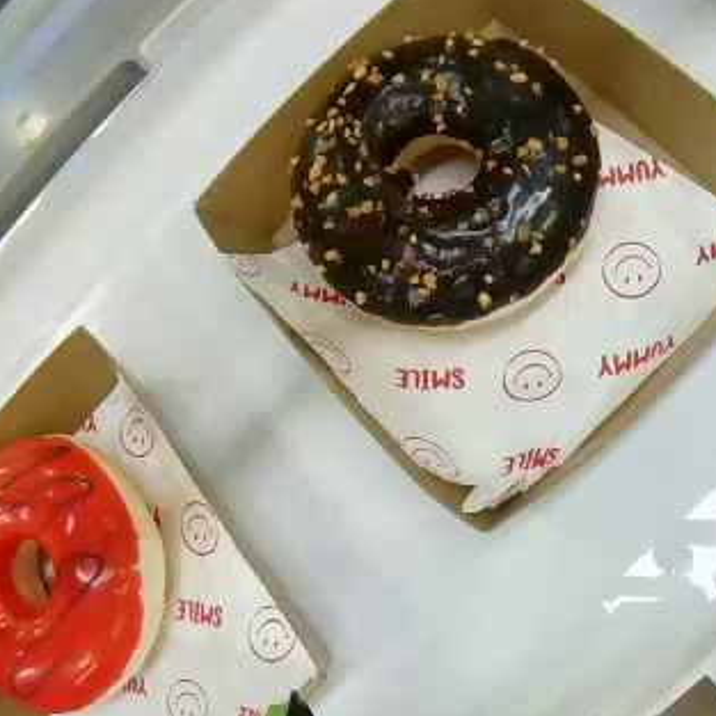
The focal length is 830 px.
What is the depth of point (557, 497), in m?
0.234
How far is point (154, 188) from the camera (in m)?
0.268
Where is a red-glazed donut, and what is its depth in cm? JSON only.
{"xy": [60, 655], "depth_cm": 21.8}
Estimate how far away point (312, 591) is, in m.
0.234
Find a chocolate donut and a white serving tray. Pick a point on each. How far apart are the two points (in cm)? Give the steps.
Chocolate donut: pixel (463, 255), depth: about 22.3 cm
White serving tray: pixel (497, 657), depth: about 22.6 cm
Difference across the image: about 11.2 cm
Depth difference = 22.6 - 22.3 = 0.3 cm
Straight-line distance = sqrt(difference across the image^2 + depth difference^2) = sqrt(11.2^2 + 0.3^2) = 11.2 cm
